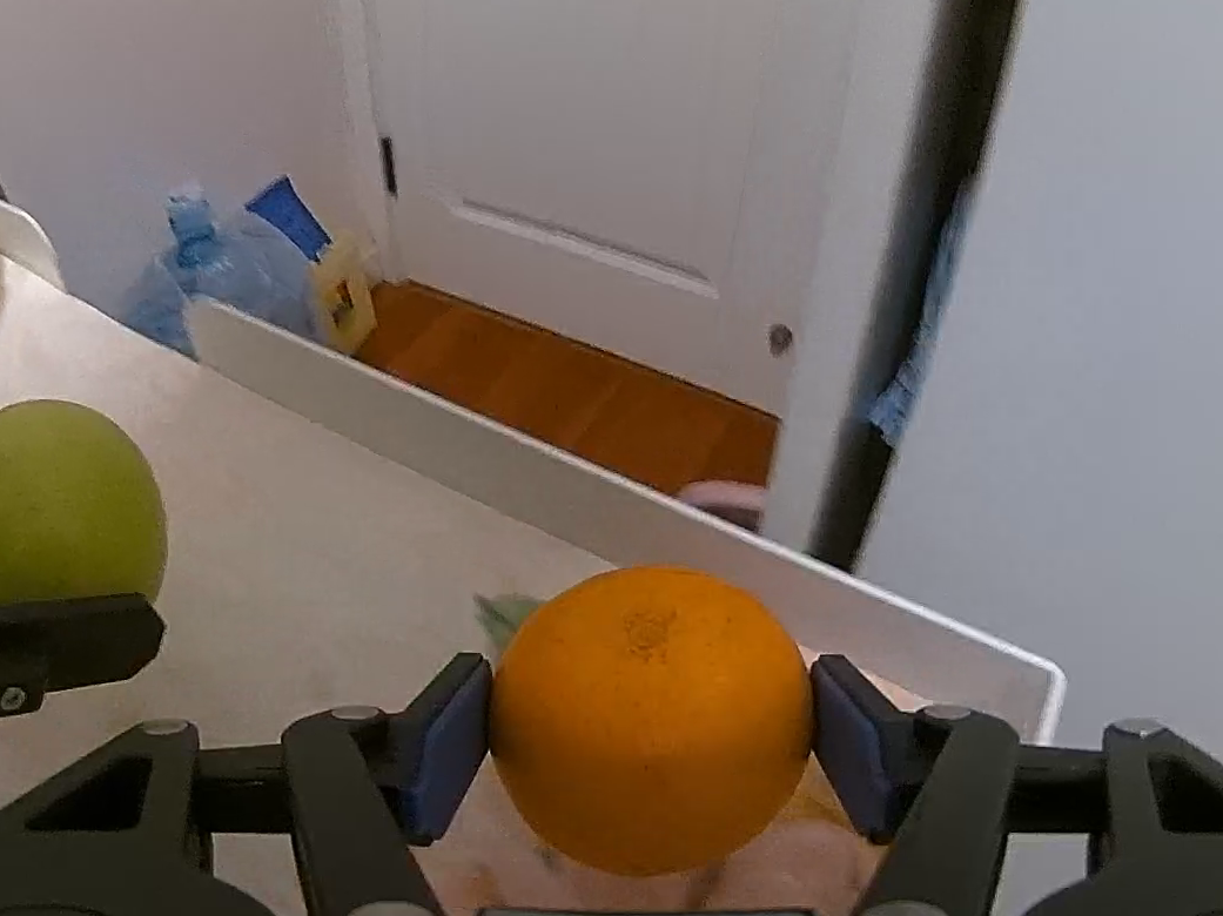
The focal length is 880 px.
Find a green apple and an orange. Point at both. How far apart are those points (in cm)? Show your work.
Green apple: at (47, 502), depth ≈ 13.3 cm
Orange: at (647, 714), depth ≈ 11.6 cm
Difference in the image plane ≈ 11.2 cm
Depth difference = 13.3 - 11.6 = 1.7 cm
Straight-line distance = sqrt(difference in the image plane^2 + depth difference^2) = sqrt(11.2^2 + 1.7^2) = 11.3 cm
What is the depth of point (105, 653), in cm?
13.4
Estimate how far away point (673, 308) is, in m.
1.313
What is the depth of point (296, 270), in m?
1.006
